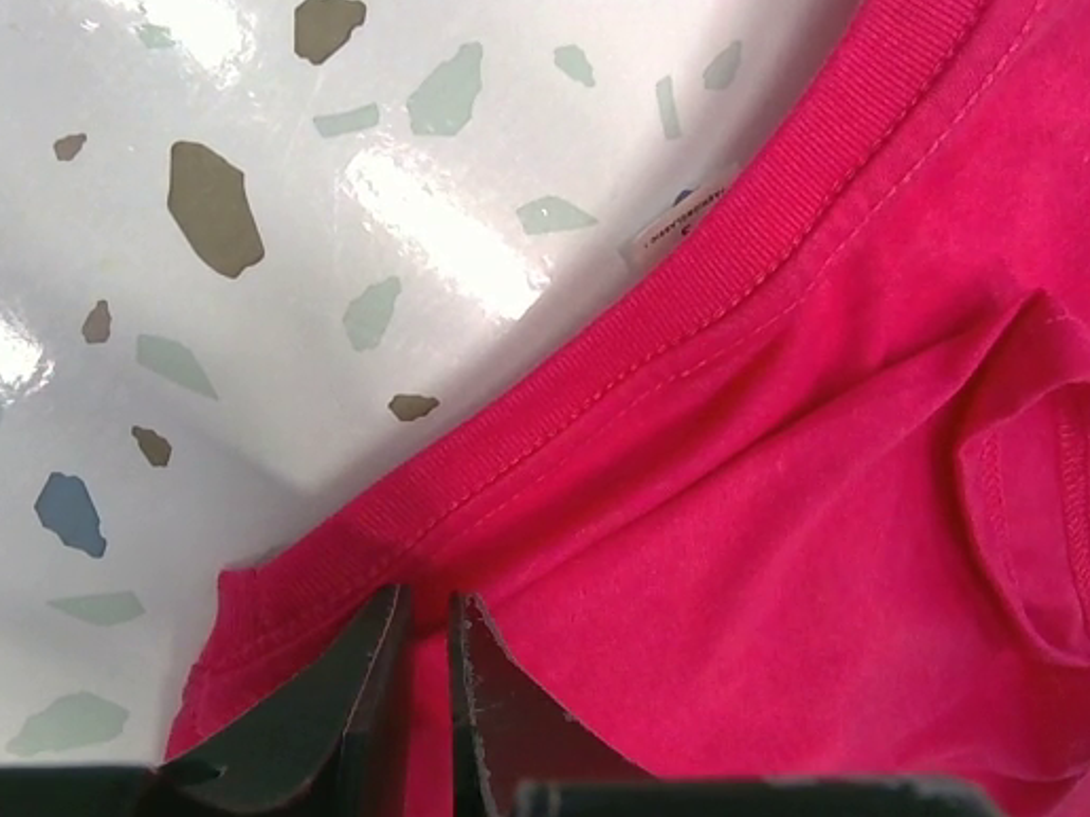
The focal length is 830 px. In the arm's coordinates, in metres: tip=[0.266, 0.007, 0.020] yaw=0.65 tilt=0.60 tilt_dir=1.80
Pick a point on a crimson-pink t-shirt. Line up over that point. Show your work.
Crimson-pink t-shirt: pixel (803, 519)
Going straight down, the gripper lands at: (429, 604)
Offset right in the image ≈ 0.078 m
Offset up in the image ≈ 0.008 m
Image right, in the arm's axes = (cos(yaw), sin(yaw)) = (cos(0.65), sin(0.65)) = (0.796, 0.605)
Image up, in the arm's axes = (-sin(yaw), cos(yaw)) = (-0.605, 0.796)
Move = offset right × image right + offset up × image up = 0.078 × (0.796, 0.605) + 0.008 × (-0.605, 0.796) = (0.057, 0.054) m
Target = tip + move = (0.266, 0.007) + (0.057, 0.054) = (0.323, 0.061) m
Length of the move = √(0.057² + 0.054²) = 0.079 m
Lined up to begin with (within 0.02 m)? 0.079 ≥ 0.02, so no
